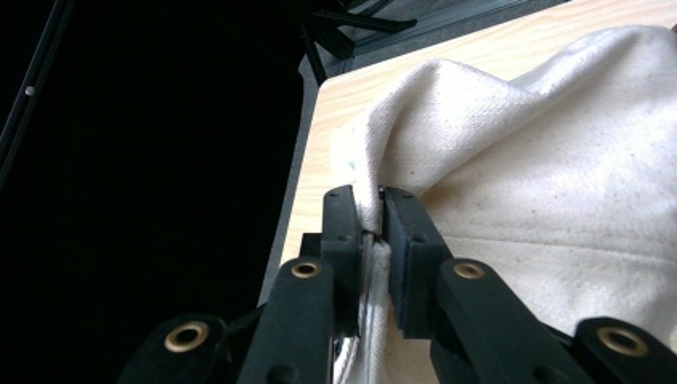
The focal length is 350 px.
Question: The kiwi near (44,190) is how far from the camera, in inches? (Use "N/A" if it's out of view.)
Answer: N/A

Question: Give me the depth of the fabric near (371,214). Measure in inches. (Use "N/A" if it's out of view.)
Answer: 4.0 inches

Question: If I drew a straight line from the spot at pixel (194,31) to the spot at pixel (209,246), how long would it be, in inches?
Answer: 30.6 inches

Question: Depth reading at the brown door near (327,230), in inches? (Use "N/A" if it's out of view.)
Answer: N/A

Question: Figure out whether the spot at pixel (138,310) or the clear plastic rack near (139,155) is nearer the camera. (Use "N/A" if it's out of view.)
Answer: N/A

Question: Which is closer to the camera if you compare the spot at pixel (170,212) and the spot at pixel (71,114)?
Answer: The spot at pixel (71,114)

